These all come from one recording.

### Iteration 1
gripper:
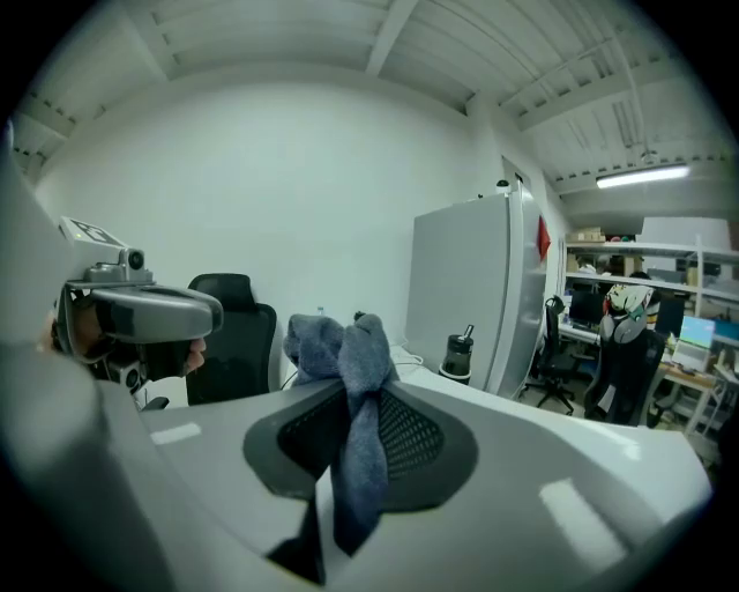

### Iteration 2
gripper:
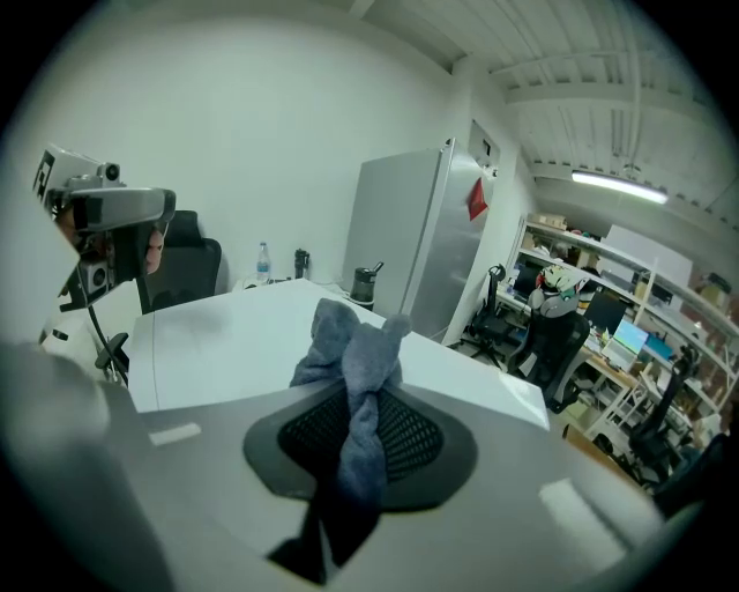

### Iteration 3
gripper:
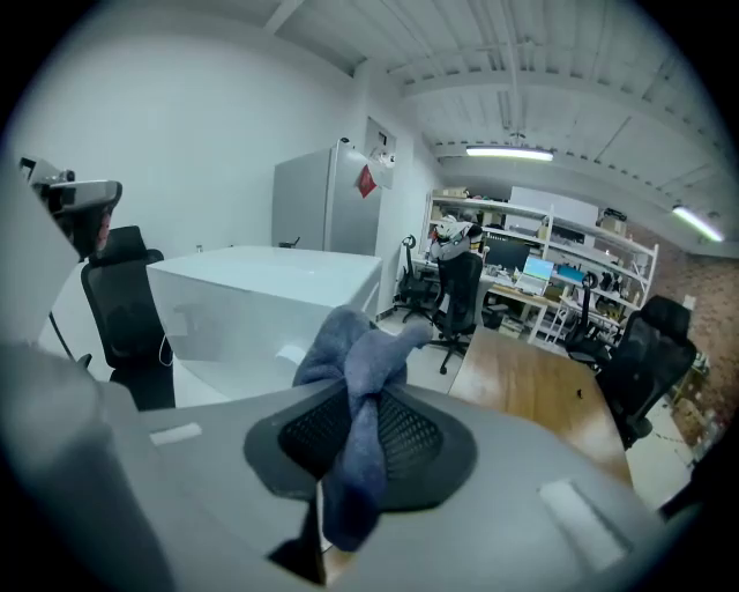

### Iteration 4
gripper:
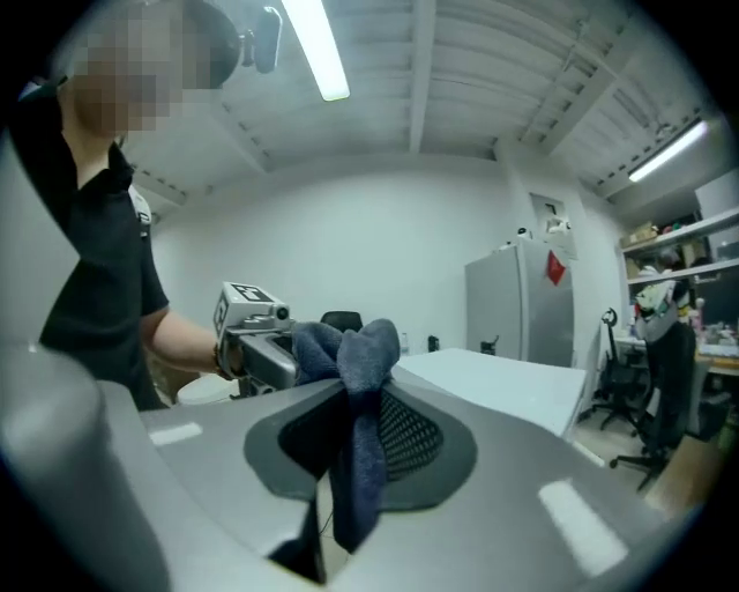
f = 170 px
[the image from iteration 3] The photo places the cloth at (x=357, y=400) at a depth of 9 cm.
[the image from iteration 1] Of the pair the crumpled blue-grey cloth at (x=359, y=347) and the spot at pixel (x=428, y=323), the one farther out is the spot at pixel (x=428, y=323).
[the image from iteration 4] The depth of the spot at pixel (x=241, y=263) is 154 cm.
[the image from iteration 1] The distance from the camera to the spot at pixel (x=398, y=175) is 93 cm.
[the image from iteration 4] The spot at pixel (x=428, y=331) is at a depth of 131 cm.
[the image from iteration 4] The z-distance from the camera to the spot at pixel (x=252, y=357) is 15 cm.
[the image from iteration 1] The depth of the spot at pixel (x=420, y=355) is 85 cm.
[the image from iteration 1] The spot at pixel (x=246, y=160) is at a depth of 67 cm.
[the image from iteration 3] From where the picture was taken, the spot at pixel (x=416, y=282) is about 220 cm away.
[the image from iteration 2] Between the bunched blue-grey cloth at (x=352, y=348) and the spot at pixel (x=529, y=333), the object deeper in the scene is the spot at pixel (x=529, y=333).
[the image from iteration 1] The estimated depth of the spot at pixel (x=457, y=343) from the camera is 42 cm.
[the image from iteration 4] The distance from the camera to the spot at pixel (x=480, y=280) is 103 cm.
